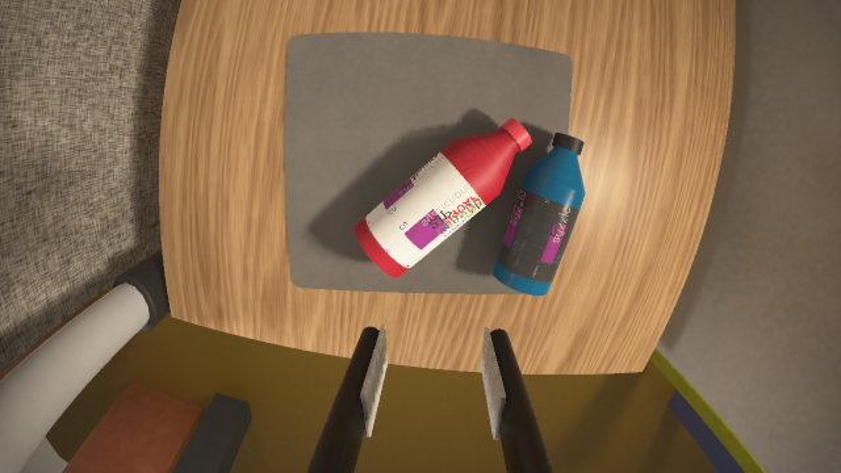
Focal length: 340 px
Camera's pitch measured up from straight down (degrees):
18
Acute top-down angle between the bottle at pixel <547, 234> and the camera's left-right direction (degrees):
75
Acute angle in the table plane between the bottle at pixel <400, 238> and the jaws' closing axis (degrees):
41
